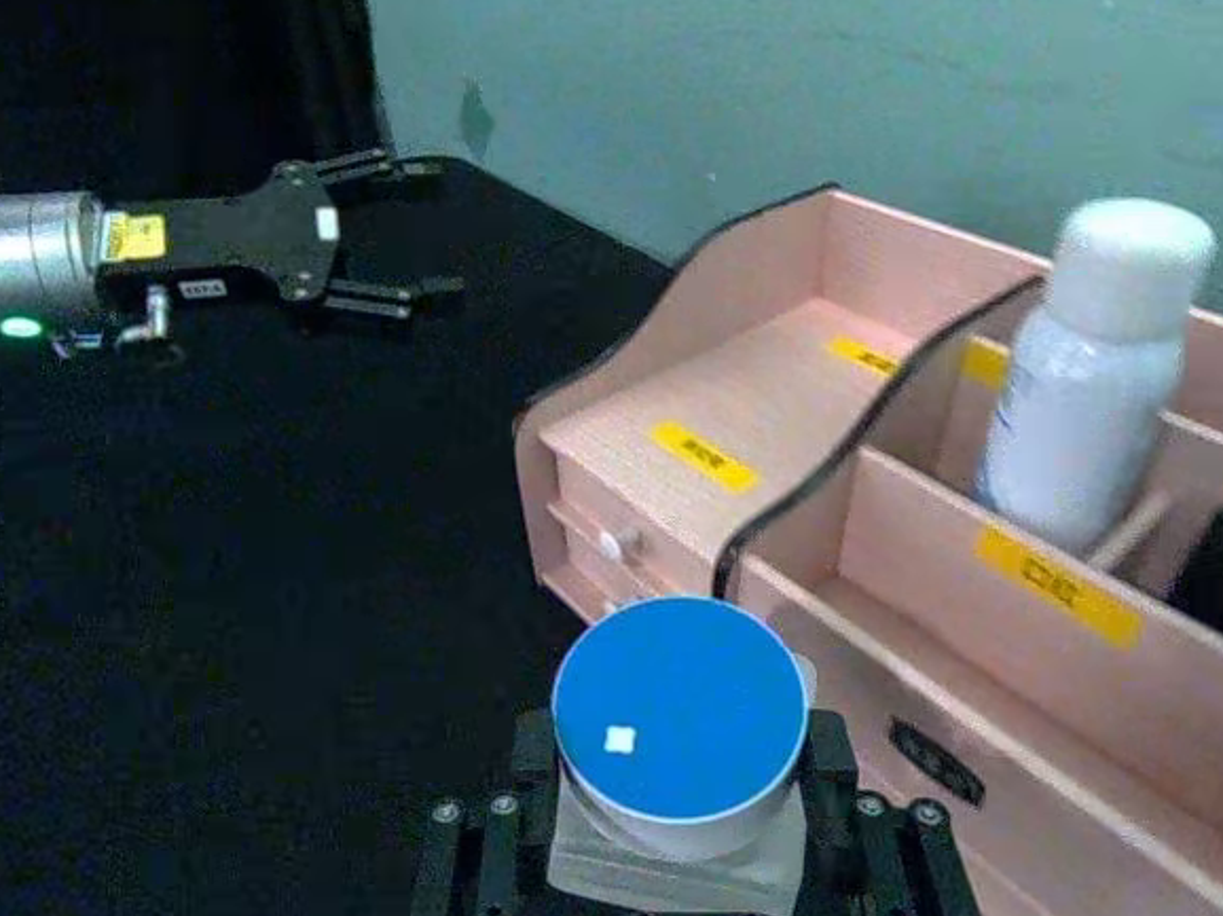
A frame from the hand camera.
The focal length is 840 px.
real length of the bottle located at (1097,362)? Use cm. 10 centimetres
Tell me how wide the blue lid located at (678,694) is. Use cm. 4 centimetres
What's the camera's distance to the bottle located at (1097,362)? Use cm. 22 centimetres
